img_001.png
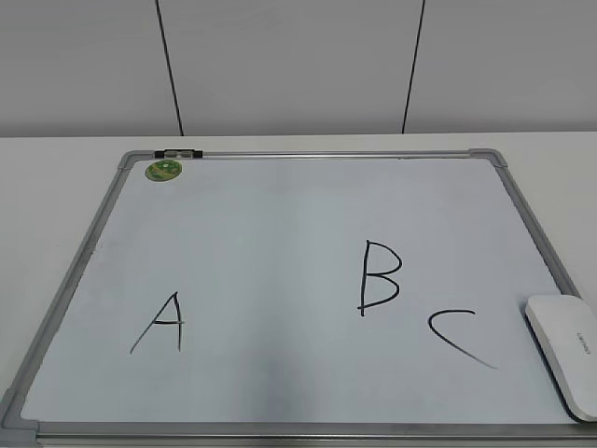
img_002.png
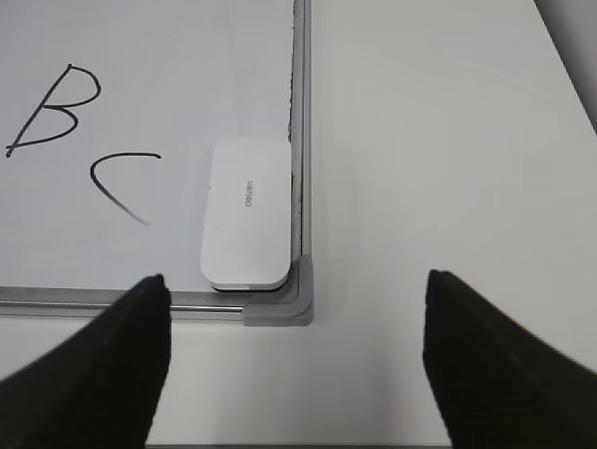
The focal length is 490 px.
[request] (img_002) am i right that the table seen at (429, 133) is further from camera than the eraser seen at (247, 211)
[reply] yes
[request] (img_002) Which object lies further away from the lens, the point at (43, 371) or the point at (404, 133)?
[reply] the point at (404, 133)
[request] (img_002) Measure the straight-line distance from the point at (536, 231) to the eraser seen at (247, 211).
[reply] ~22.1 cm
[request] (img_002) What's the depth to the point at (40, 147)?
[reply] ~40.4 cm
